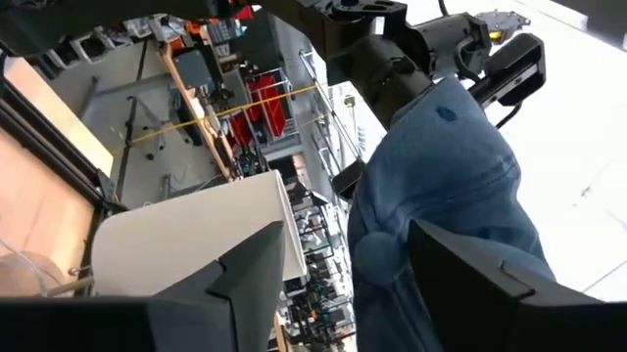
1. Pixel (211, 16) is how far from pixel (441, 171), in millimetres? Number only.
454
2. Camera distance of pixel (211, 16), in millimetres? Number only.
463
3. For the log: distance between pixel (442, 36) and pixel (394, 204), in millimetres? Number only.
251
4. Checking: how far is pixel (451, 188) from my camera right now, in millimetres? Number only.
133
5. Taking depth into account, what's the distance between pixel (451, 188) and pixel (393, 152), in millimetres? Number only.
28
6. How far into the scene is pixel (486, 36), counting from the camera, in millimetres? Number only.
311
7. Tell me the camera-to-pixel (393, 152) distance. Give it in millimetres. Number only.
137
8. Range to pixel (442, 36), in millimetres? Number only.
308
